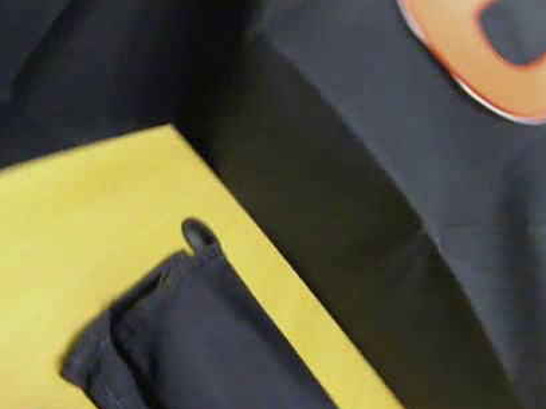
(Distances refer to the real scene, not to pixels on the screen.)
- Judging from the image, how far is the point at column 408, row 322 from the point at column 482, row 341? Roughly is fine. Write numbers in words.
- Eleven centimetres
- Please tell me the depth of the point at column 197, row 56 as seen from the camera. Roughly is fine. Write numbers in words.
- Fifty-one centimetres
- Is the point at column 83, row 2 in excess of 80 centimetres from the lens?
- No
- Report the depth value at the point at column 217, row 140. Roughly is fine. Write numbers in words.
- Fifty-three centimetres
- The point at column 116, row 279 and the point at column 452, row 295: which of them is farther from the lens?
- The point at column 452, row 295
